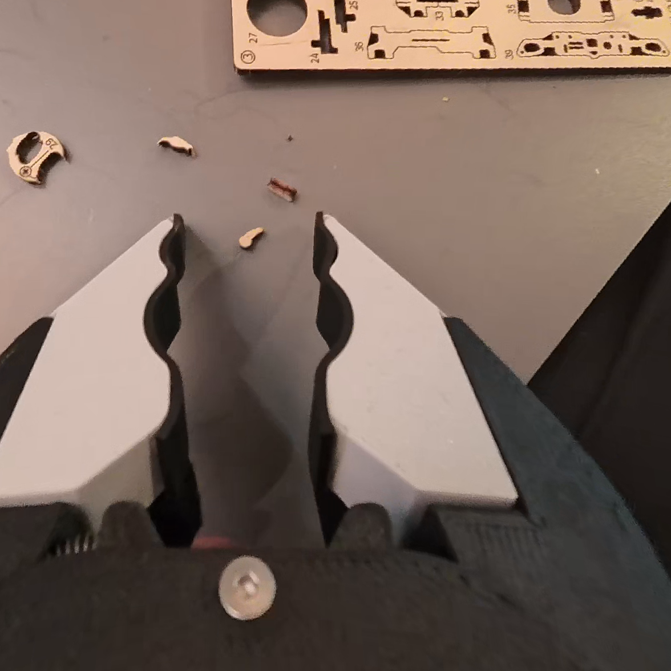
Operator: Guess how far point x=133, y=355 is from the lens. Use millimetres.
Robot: It's roughly 79 millimetres from the lens.
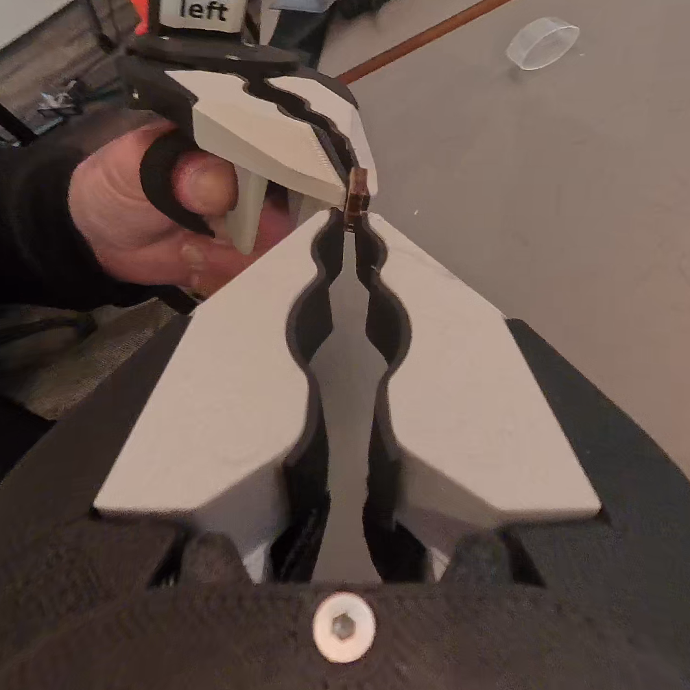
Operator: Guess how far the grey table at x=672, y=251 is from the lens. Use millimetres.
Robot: It's roughly 244 millimetres from the lens.
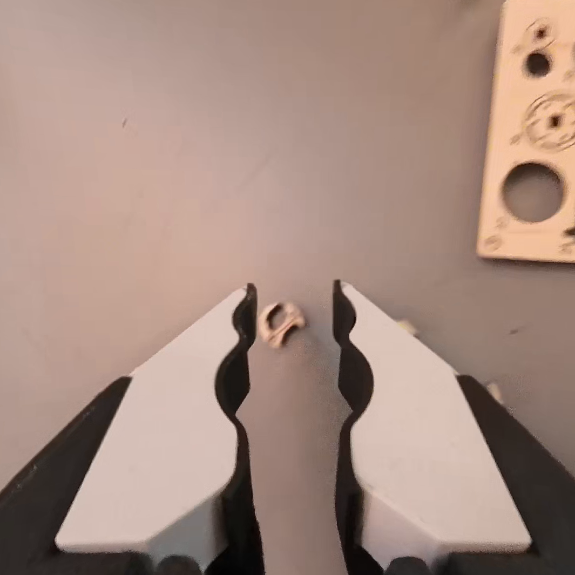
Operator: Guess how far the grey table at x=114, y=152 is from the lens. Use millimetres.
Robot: It's roughly 205 millimetres from the lens.
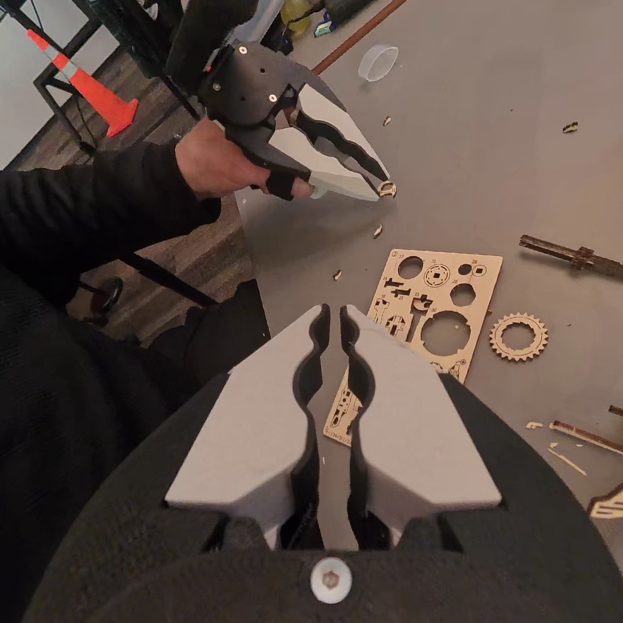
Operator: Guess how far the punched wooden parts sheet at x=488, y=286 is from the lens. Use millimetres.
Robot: It's roughly 240 millimetres from the lens.
